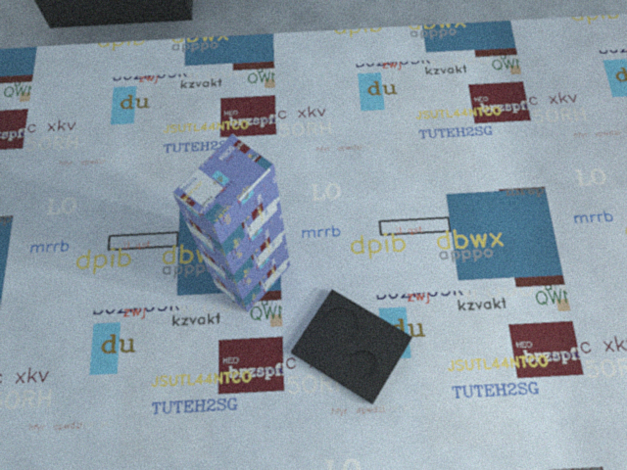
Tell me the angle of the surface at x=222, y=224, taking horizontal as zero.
Approximately 89 degrees
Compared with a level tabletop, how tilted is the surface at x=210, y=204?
Approximately 0 degrees
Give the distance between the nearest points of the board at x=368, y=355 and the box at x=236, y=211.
Approximately 6 cm
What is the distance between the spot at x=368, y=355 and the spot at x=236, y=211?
Approximately 26 cm
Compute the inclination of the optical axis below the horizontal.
Approximately 66 degrees
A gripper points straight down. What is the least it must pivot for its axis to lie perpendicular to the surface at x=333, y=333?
Approximately 0 degrees
